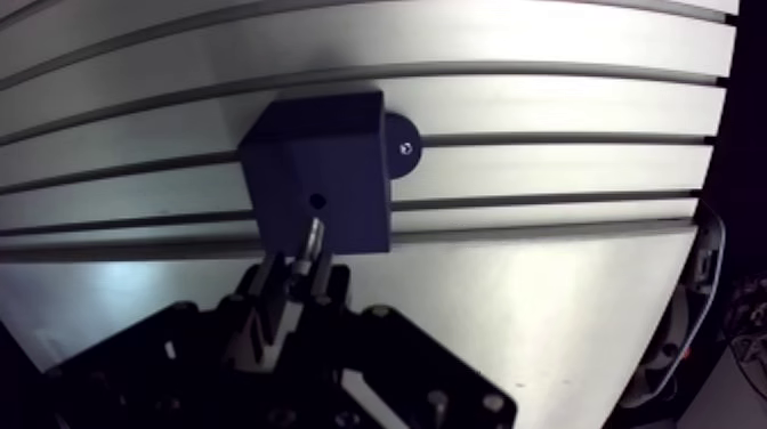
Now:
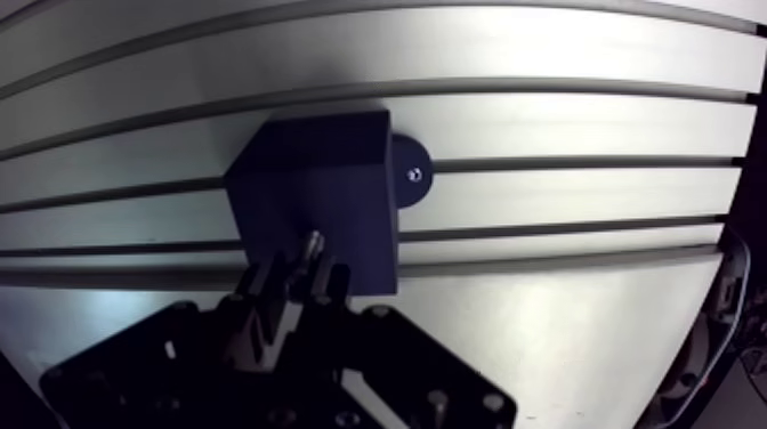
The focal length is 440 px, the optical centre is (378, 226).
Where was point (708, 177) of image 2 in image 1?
[681, 154]
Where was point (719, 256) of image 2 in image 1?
[694, 228]
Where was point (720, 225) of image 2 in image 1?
[695, 200]
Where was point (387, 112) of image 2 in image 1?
[381, 92]
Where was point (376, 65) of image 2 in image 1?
[371, 50]
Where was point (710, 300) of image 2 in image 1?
[688, 271]
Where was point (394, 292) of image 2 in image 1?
[389, 253]
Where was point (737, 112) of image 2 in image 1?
[708, 94]
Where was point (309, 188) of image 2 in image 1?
[315, 158]
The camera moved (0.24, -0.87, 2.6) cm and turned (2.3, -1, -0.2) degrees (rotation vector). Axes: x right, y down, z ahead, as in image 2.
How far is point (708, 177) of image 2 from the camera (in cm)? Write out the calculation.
In image 1: (681, 154)
Lens distortion: too large to triangulate
Depth: about 25.0 cm
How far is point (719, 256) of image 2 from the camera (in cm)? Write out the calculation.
In image 1: (694, 228)
Lens distortion: too large to triangulate
Depth: about 27.4 cm
